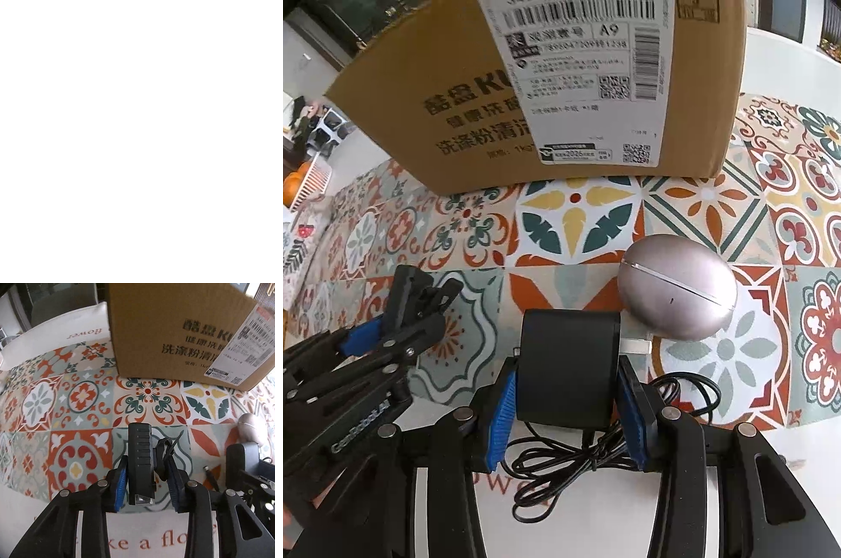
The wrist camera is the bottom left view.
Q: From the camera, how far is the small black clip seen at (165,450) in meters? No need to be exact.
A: 0.13
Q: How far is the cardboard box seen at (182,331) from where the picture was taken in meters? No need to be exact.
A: 0.10
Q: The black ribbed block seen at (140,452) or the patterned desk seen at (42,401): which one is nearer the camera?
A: black ribbed block
